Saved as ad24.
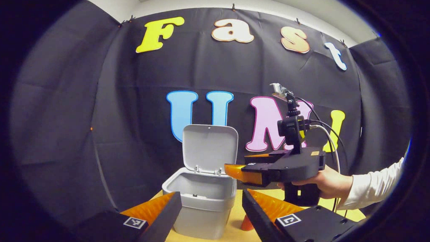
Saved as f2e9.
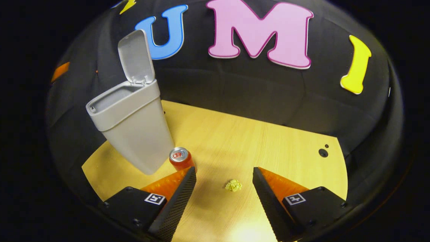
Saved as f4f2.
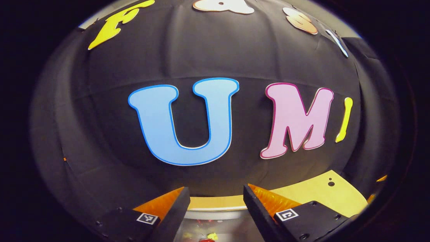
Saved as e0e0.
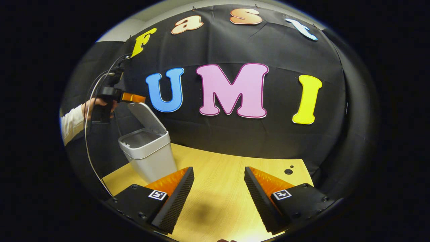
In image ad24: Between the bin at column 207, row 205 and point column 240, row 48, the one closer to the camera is the bin at column 207, row 205.
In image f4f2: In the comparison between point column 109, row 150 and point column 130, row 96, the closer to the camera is point column 130, row 96.
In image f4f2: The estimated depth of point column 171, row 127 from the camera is 367 millimetres.
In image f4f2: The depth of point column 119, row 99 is 331 millimetres.
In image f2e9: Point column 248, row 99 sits 514 millimetres from the camera.
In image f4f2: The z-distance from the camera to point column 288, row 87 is 339 millimetres.
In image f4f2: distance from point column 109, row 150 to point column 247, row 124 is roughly 591 millimetres
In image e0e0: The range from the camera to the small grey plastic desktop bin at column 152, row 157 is 365 millimetres.
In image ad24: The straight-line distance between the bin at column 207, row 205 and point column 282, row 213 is 313 millimetres.
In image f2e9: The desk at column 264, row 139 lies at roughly 485 millimetres from the camera.
